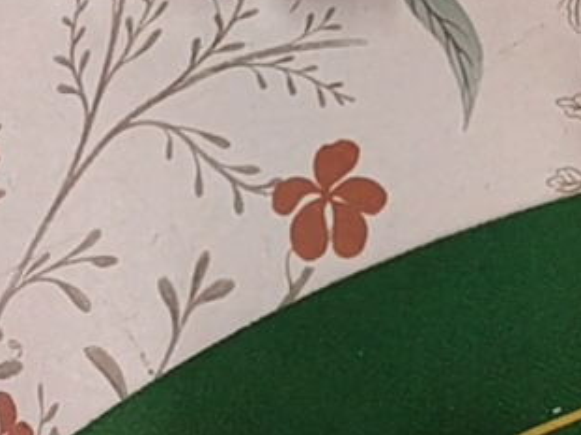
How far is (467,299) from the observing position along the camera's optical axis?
0.327 ft

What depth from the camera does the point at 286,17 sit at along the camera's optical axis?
0.11 metres

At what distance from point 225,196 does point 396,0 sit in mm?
46

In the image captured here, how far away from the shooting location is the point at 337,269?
0.342 feet

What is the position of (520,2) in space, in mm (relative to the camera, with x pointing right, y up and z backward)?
(41, 39, -105)

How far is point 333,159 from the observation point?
0.349ft

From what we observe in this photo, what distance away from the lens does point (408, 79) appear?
106 millimetres

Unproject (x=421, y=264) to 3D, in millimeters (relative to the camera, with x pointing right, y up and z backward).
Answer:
(21, -8, -102)

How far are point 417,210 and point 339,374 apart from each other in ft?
0.10

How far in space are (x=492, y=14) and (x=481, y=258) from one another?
4.4cm

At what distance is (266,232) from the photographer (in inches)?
4.20

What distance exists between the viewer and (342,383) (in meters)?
0.10

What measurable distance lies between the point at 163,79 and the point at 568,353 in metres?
0.09

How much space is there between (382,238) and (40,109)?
0.07 metres

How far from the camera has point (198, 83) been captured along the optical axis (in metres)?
0.11

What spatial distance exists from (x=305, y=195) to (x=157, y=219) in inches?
1.03

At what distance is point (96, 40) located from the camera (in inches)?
4.53

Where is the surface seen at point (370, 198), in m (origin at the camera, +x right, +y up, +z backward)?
(0.013, 0.003, -0.105)
